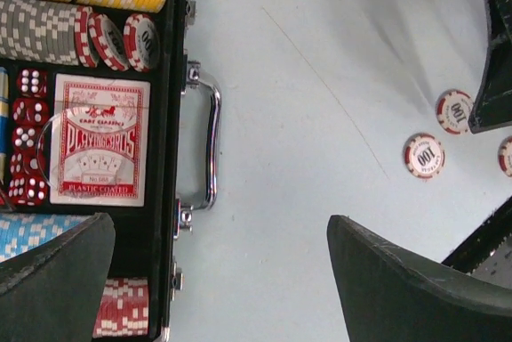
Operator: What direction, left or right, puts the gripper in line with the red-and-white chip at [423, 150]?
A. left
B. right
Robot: B.
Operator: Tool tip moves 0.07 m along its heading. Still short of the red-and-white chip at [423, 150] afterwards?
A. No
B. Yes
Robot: B.
